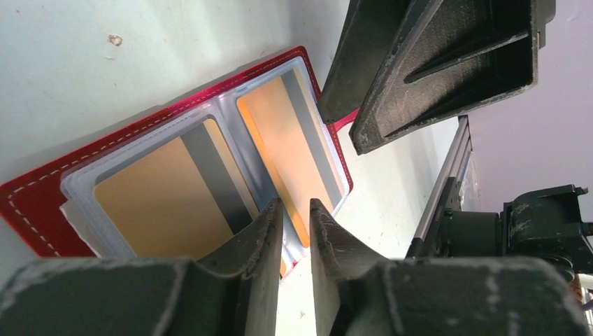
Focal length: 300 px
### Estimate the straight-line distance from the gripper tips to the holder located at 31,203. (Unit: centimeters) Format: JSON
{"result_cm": 9.9}

